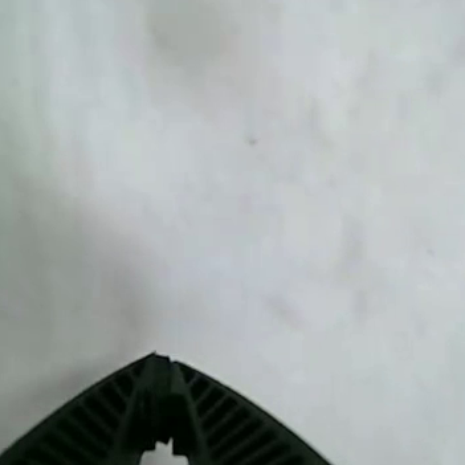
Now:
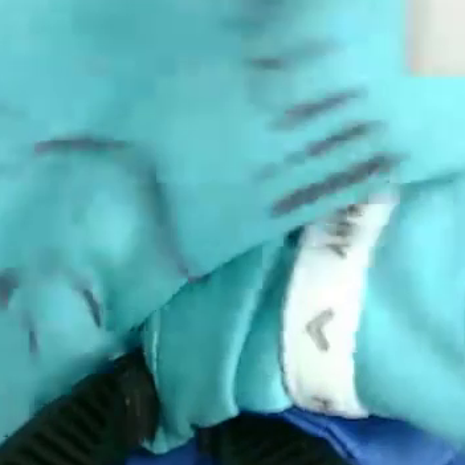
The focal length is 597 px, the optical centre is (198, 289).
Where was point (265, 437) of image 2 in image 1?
on the gripper
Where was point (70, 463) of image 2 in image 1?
on the gripper
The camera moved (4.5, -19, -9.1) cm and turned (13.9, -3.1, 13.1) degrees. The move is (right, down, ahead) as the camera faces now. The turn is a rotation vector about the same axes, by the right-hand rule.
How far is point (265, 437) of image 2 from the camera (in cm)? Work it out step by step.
Match in image 1: it moves with the camera, so can't triangulate
Depth: about 10.6 cm
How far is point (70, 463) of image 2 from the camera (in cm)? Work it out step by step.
Match in image 1: it moves with the camera, so can't triangulate
Depth: about 9.8 cm
